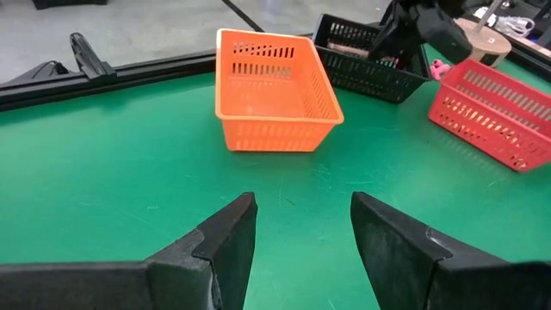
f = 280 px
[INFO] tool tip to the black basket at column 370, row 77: 303 millimeters
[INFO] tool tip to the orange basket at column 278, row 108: 240 millimeters
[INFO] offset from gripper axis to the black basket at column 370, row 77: right 110 millimeters and up 29 millimeters
